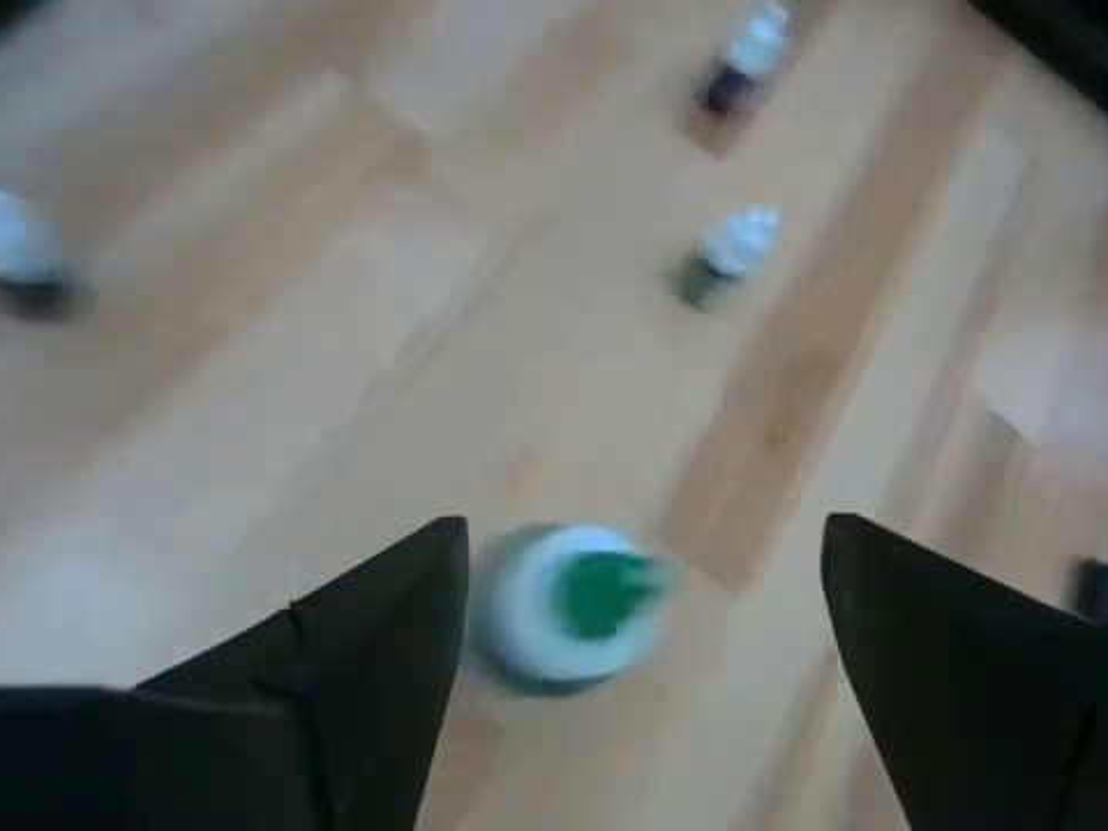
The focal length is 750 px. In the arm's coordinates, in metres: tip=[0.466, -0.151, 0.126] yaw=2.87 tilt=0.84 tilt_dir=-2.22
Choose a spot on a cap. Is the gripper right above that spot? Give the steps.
Cap: at (569, 605)
Going straight down, the gripper lands at: (587, 587)
Error right in the picture ~ -0.002 m
Error up in the picture ~ -0.003 m
Picture right, in the arm's axes = (cos(yaw), sin(yaw)) = (cos(2.87), sin(2.87)) = (-0.963, 0.268)
Picture up, in the arm's axes = (-sin(yaw), cos(yaw)) = (-0.268, -0.963)
Move = error right * picture right + error up * picture up = -0.002 * (-0.963, 0.268) + (-0.003) * (-0.268, -0.963) = (0.003, 0.002) m
Target = tip + move = (0.466, -0.151) + (0.003, 0.002) = (0.469, -0.149) m
Distance to move = sqrt(0.003**2 + 0.002**2) = 0.004 m
Lined up (within 0.02 m)? 0.004 < 0.02, so yes
